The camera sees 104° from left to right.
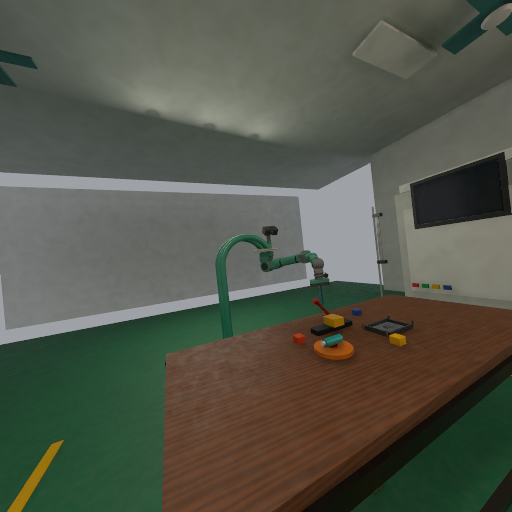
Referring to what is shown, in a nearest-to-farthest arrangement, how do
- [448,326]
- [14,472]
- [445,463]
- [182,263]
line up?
[448,326]
[445,463]
[14,472]
[182,263]

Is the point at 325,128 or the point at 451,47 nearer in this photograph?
the point at 451,47

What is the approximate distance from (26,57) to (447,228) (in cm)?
542.7

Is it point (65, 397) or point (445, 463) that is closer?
point (445, 463)

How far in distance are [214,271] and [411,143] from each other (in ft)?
24.061

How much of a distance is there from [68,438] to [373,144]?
742.7 cm

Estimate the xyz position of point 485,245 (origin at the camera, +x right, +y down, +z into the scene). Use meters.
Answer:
(2.785, -0.127, 2.413)

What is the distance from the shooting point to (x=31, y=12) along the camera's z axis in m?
1.980

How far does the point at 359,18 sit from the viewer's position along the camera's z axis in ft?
7.639

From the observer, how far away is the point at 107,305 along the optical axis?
6.741m

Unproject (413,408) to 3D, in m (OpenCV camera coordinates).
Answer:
(0.468, 0.453, 0.591)

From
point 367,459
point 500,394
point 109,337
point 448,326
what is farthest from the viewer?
point 109,337

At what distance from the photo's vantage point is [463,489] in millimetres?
1060

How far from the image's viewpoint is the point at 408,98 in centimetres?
371.5

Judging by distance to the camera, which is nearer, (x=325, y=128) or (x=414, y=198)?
(x=414, y=198)

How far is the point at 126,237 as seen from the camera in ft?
23.147

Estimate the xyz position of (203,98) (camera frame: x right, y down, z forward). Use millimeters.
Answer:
(-853, -2560, 3232)

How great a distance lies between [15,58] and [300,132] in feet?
14.054

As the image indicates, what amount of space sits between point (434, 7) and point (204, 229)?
7.419 metres

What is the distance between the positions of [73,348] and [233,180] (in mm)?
5855

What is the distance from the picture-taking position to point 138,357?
3.057 m

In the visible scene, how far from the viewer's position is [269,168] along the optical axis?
19.933ft

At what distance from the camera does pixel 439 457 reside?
1227 millimetres
